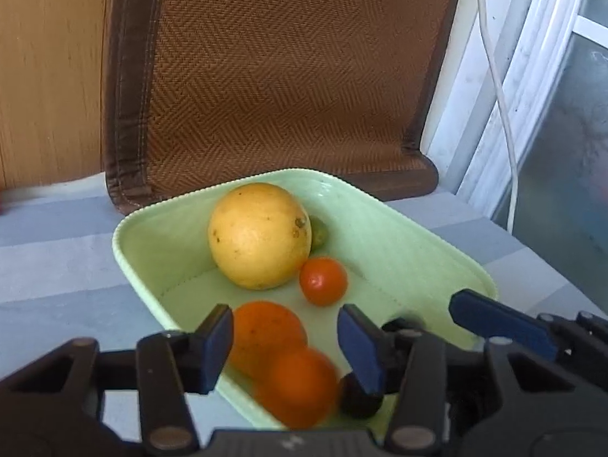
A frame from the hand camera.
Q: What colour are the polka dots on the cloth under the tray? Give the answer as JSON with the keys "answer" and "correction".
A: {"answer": null, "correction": "The cloth has no polka dots; it has broad stripes in shades of blue-grey."}
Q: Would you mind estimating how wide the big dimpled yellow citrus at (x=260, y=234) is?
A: 2.4 inches
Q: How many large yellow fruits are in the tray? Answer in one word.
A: One
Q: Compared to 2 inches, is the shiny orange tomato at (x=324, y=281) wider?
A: nope
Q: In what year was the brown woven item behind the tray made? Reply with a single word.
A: Unknown
